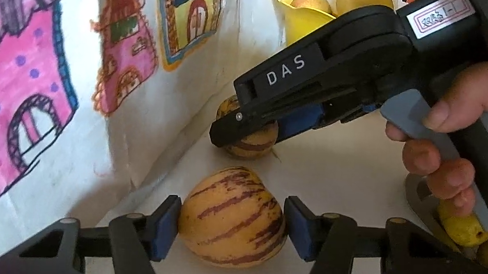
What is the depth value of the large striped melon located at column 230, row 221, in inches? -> 4.8 in
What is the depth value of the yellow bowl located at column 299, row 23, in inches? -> 11.9 in
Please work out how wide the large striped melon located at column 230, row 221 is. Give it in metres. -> 0.044 m
